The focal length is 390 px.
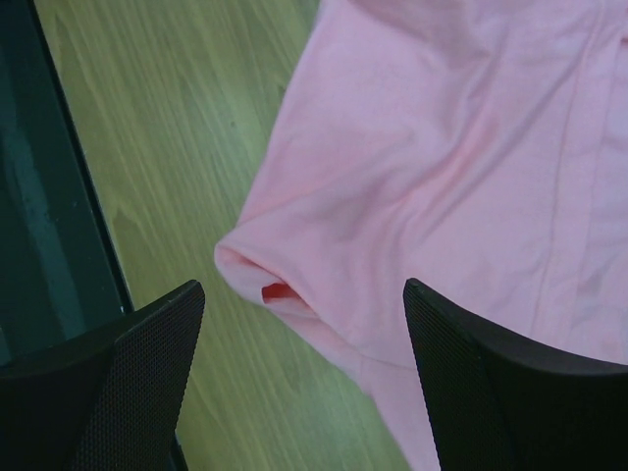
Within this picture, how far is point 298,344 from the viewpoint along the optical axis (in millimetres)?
298

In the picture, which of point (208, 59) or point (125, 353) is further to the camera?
point (208, 59)

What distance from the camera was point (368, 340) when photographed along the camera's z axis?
11.30 inches

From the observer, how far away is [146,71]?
1.069 ft

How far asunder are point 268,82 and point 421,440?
0.29 meters

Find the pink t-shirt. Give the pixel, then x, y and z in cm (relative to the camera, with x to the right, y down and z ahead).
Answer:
[442,177], at (9.0, -4.3, 27.6)

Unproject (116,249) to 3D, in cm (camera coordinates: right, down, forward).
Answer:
(-17.2, 1.0, 32.9)

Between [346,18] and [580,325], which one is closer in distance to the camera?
[580,325]

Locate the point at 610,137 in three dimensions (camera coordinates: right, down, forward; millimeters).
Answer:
(199, -68, 258)

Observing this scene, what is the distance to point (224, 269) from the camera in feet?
0.92

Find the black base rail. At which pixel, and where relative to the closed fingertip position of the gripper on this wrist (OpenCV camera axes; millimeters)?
(39, 196), offset (-245, -57, 196)

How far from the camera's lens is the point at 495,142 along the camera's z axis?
0.27 m

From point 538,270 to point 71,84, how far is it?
413 millimetres

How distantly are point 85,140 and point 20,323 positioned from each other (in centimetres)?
17.6

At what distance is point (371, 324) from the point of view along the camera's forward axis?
28.7 centimetres

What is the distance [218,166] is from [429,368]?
0.802 ft

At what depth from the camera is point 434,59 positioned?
26.8 centimetres

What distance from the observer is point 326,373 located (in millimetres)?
293
